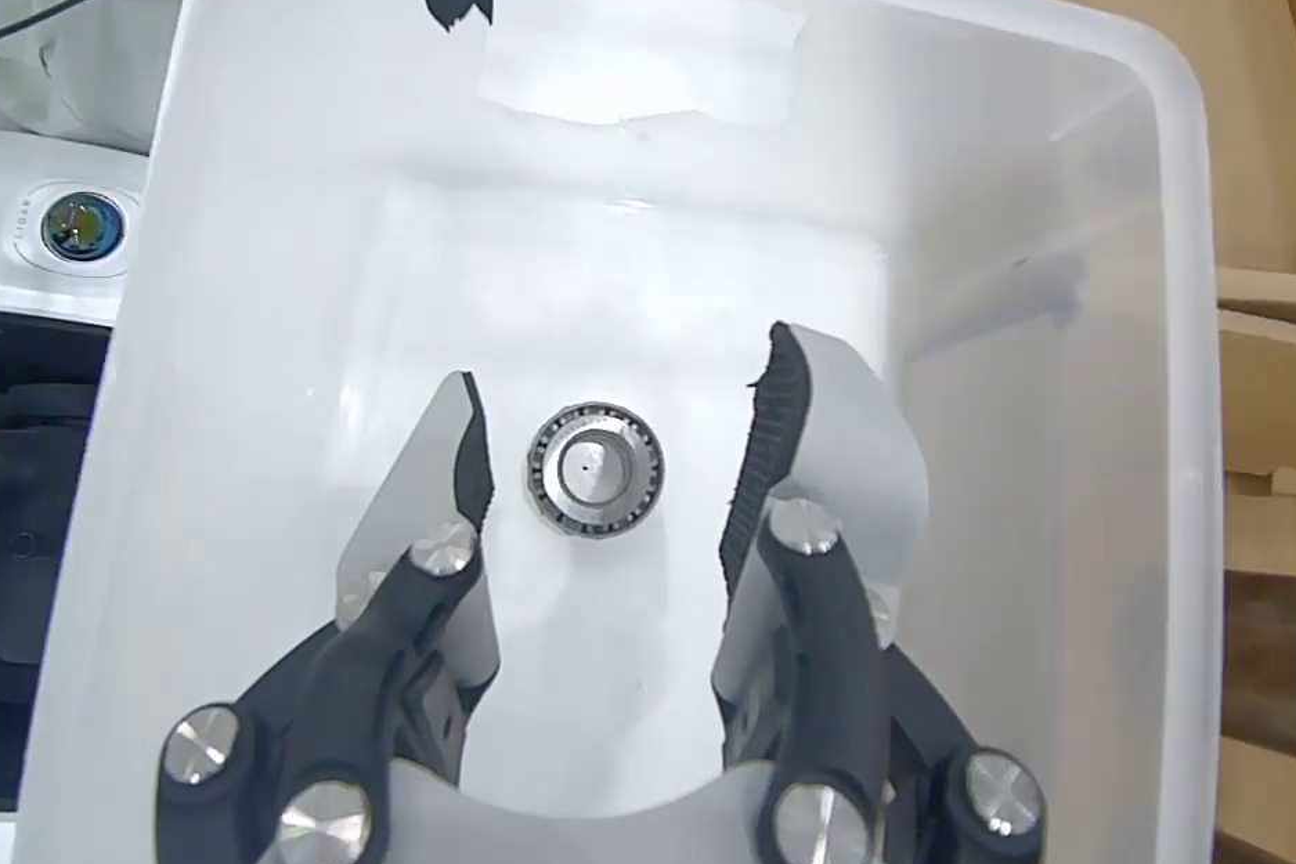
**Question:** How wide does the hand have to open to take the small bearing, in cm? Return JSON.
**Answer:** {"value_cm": 3.7}

